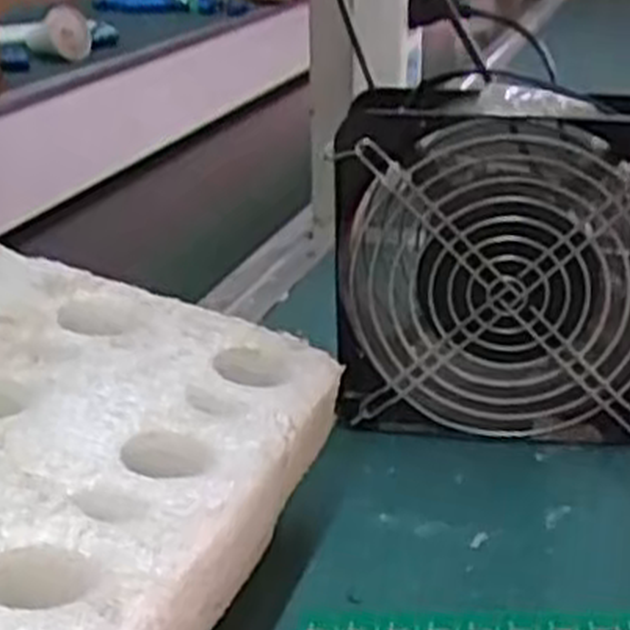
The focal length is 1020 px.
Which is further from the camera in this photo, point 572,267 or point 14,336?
point 572,267

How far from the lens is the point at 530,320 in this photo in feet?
1.44

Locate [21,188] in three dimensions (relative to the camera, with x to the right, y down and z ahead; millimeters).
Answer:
(-336, -144, 1209)

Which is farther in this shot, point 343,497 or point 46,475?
point 343,497

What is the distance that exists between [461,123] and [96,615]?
26.0cm

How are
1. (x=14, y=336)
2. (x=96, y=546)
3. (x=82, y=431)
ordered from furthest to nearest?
(x=14, y=336), (x=82, y=431), (x=96, y=546)

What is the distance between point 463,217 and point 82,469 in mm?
205

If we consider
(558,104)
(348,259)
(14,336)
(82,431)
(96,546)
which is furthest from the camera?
(348,259)

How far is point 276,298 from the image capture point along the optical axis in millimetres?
632

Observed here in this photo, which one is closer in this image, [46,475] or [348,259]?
[46,475]

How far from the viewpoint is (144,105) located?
3.744 ft

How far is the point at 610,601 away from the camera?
0.36 meters

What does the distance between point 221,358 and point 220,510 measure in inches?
4.10

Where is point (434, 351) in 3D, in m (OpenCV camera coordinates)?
(0.053, 0.016, 0.451)

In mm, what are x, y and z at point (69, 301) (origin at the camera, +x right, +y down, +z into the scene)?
(-90, -5, 387)

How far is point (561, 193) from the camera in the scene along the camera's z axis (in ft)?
1.36

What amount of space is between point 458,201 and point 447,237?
0.057 ft

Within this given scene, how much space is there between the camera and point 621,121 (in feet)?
1.34

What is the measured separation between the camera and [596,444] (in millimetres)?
463

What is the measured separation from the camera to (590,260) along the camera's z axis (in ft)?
1.40

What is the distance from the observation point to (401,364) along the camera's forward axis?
45.8 centimetres

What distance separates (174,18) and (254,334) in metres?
1.69

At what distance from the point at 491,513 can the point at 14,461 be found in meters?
0.20
